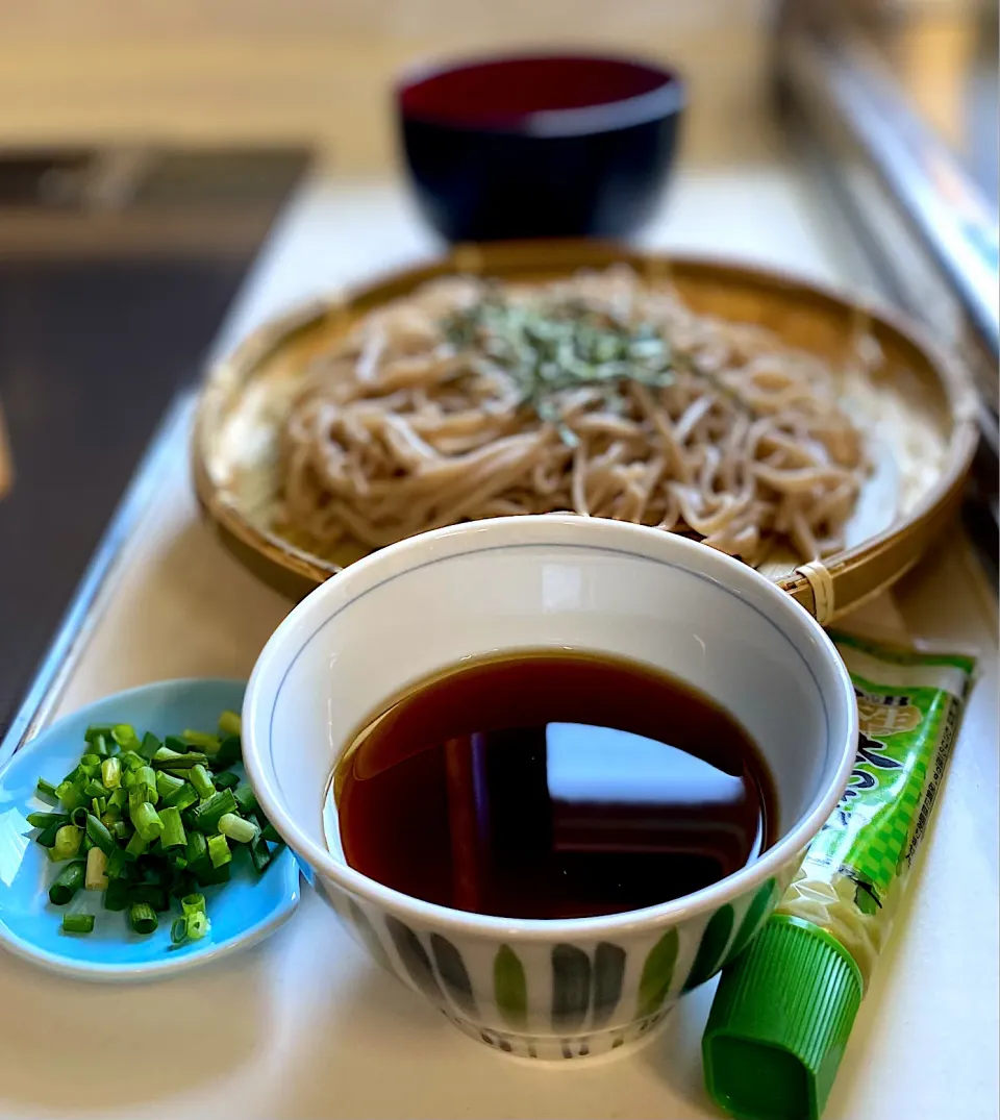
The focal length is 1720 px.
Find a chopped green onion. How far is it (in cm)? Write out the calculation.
Location: (150, 834)
Opposite edges: (51, 861), (251, 789)
Size in pixels = sqrt((251 - 51)^2 + (861 - 789)^2) = 213 px
Real size ≈ 4.0 cm
Depth = focal length * real size / size in pixels = 1720 * 4.0 / 213 = 32.3 cm
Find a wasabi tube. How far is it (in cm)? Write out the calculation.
Location: (881, 793)
Opposite edges: (865, 988), (919, 655)
Size in pixels = sqrt((919 - 865)^2 + (988 - 655)^2) = 337 px
Real size ≈ 6.4 cm
Depth = focal length * real size / size in pixels = 1720 * 6.4 / 337 = 32.7 cm
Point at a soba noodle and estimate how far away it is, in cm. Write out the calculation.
Location: (571, 419)
Opposite edges: (294, 409), (858, 432)
Size in pixels = sqrt((858 - 294)^2 + (432 - 409)^2) = 564 px
Real size ≈ 13.5 cm
Depth = focal length * real size / size in pixels = 1720 * 13.5 / 564 = 41.2 cm
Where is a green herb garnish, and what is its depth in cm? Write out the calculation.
Location: (561, 352)
Opposite edges: (445, 329), (673, 374)
Size in pixels = sqrt((673 - 445)^2 + (374 - 329)^2) = 232 px
Real size ≈ 5.8 cm
Depth = focal length * real size / size in pixels = 1720 * 5.8 / 232 = 43.0 cm
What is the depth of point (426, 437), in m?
0.410
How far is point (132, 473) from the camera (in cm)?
44.6
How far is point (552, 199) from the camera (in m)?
0.518
